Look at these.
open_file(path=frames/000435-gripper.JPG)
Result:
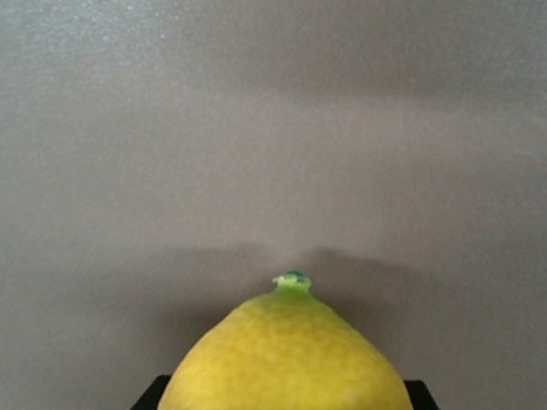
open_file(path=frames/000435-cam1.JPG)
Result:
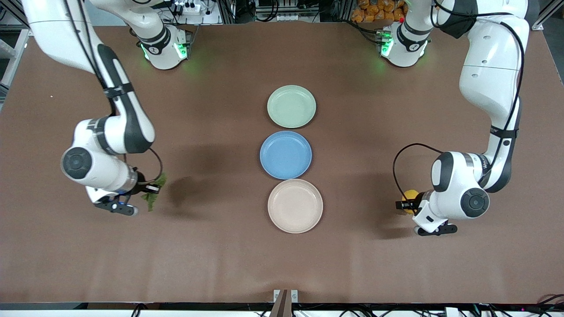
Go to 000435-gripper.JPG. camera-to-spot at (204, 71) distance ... 0.148 m.
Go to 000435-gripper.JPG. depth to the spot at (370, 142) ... 0.150 m.
